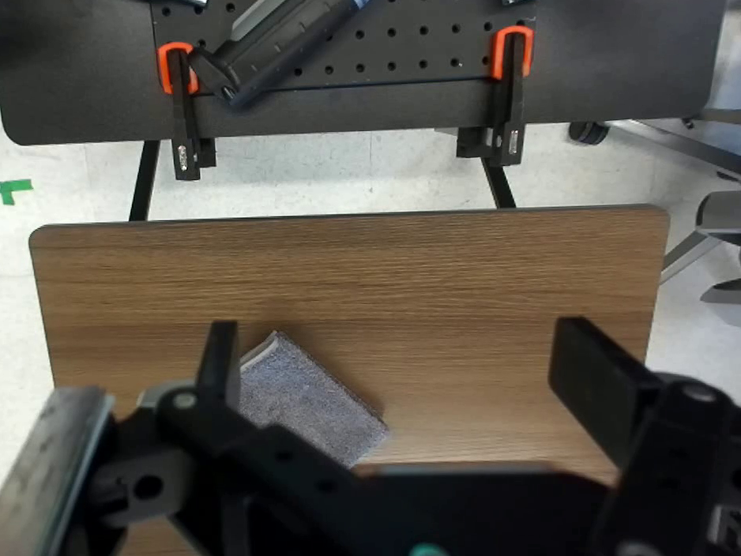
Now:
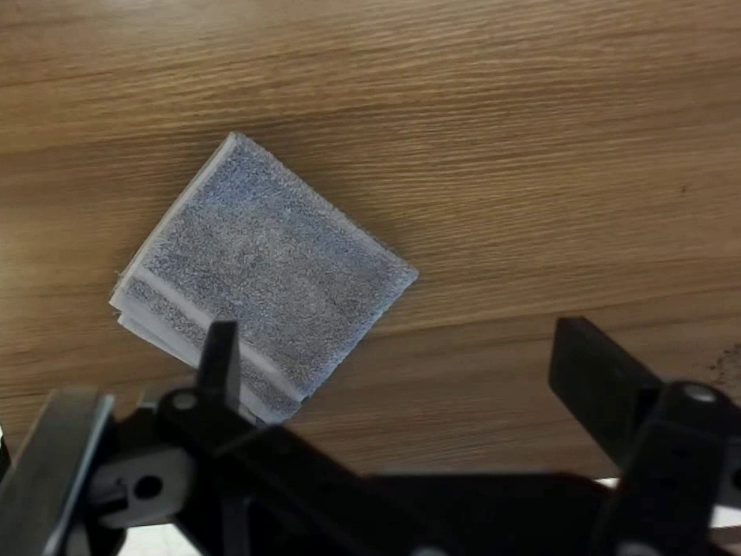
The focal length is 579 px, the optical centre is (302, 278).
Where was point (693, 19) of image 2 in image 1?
[587, 287]
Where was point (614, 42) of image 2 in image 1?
[535, 295]
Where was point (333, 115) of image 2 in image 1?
[344, 322]
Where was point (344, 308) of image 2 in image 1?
[338, 451]
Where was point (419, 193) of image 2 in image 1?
[397, 375]
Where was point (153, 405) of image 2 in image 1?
on the gripper
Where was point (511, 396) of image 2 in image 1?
hidden
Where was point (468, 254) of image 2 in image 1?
[428, 417]
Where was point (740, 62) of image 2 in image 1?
[616, 316]
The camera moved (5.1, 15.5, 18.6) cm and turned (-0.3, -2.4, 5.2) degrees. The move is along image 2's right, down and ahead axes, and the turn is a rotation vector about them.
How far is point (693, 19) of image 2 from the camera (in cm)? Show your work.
In image 1: (587, 287)
Lens distortion: small
Corrected for the turn = (587, 287) rotated by (0.3, 2.4, -5.2) degrees = (617, 257)
Shift in y = 257 - 19 = 238 px
Pixels from centre = 257 - 278 = -21 px
Depth = (focal length * move down - pixels from centre * move ahead) / shift = (579 * 15.5 - (-21) * 18.6) / 238 = (8974.5 - (-390.6)) / 238 = 9365.1 / 238 = 39.3 cm
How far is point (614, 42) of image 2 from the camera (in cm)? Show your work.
In image 1: (535, 295)
Lens distortion: small
Corrected for the turn = (535, 295) rotated by (0.3, 2.4, -5.2) degrees = (564, 270)
Shift in y = 270 - 42 = 228 px
Pixels from centre = 270 - 278 = -8 px
Depth = (focal length * move down - pixels from centre * move ahead) / shift = (579 * 15.5 - (-8) * 18.6) / 228 = (8974.5 - (-148.8)) / 228 = 9123.3 / 228 = 40.0 cm
